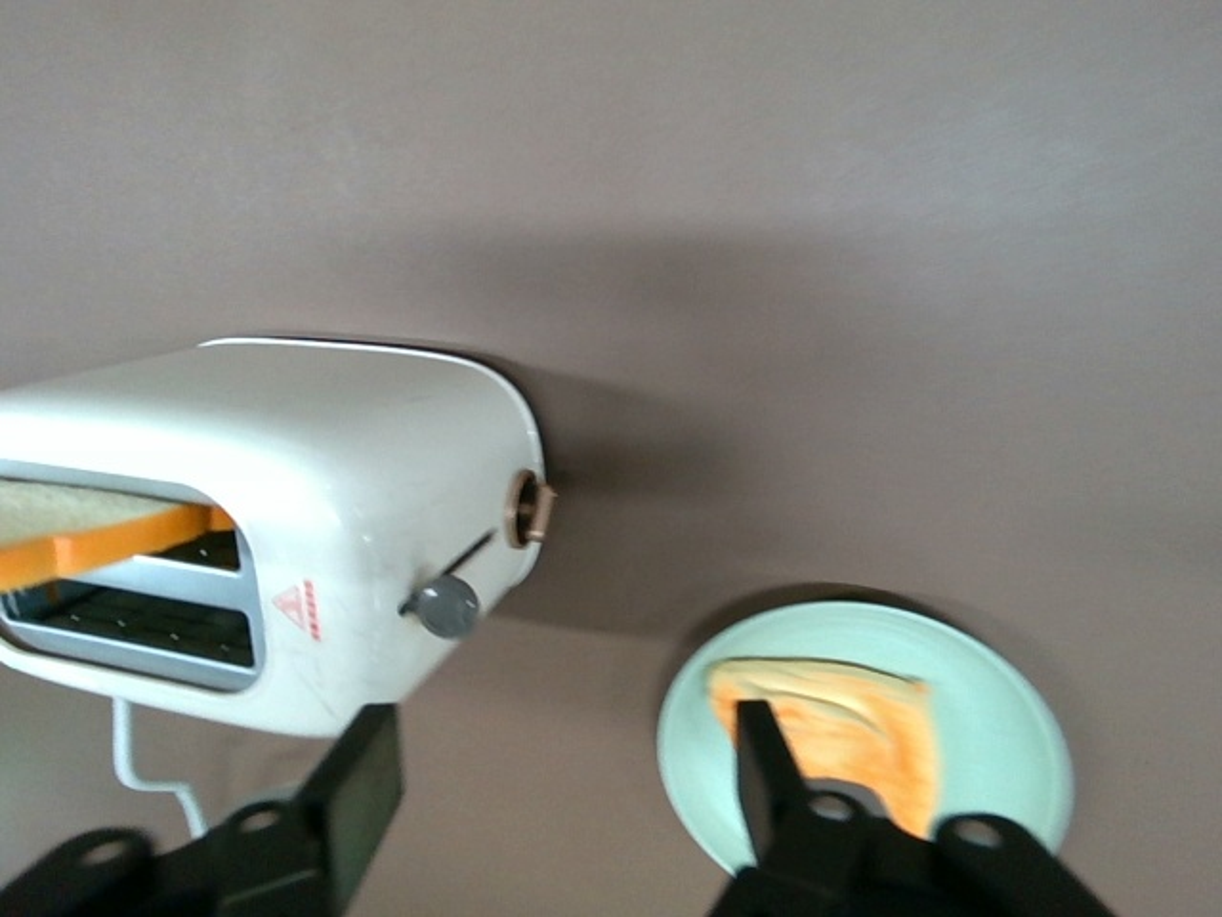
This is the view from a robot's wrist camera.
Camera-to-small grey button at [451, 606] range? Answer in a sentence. That's 26.4 cm.
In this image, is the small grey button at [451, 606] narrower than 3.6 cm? yes
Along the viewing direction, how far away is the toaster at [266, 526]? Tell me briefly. Maybe 25.3 cm.
